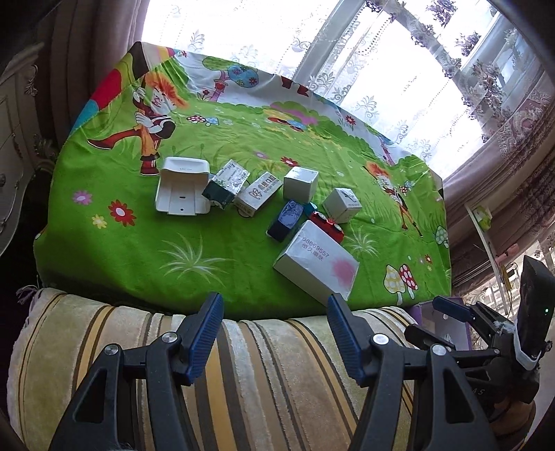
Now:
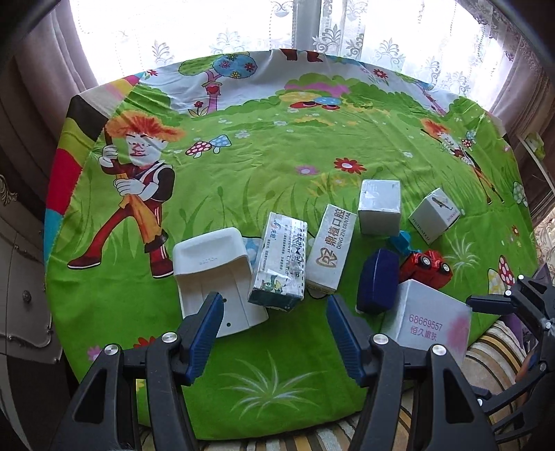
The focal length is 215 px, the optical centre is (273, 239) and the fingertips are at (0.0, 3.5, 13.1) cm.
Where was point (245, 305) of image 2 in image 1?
[196, 201]
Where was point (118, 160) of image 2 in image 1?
[143, 100]
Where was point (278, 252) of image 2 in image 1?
[229, 174]
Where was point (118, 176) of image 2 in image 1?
[139, 110]
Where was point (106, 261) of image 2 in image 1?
[115, 150]
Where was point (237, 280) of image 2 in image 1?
[196, 189]
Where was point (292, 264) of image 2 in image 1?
[235, 182]
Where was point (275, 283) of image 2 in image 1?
[223, 183]
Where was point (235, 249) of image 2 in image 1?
[203, 168]
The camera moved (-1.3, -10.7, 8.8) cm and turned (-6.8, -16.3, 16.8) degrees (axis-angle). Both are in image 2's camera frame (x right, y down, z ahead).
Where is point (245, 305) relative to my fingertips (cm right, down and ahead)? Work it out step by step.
In image 1: (196, 201)
Lens distortion: small
Corrected for the turn = (196, 201) rotated by (6.8, 16.3, -16.8) degrees = (248, 192)
Parallax in y = 192 - 305 = -113 px
Pixels from centre = 192 - 239 = -47 px
Depth = (focal length * move down - pixels from centre * move ahead) / parallax = (215 * (-10.7) - (-47) * 8.8) / (-113) = (-2300.5 - (-413.6)) / (-113) = -1886.9 / (-113) = 16.7 cm
Right of the camera ~ -2.3 cm
Down from the camera ~ 5.3 cm
Offset = (right, down, depth) - fingertips = (-2.3, 5.3, 16.7) - (0.0, 3.5, 13.1) = (-2.3, 1.8, 3.6) cm
Between the fingers? no
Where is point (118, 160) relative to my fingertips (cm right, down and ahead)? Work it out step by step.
In image 1: (143, 100)
Lens distortion: too large to triangulate
Depth ~ 20.6 cm
Right of the camera ~ -19.8 cm
Down from the camera ~ -10.2 cm
Offset = (right, down, depth) - fingertips = (-19.8, -10.2, 20.6) - (0.0, 3.5, 13.1) = (-19.8, -13.7, 7.5) cm
Between the fingers? no
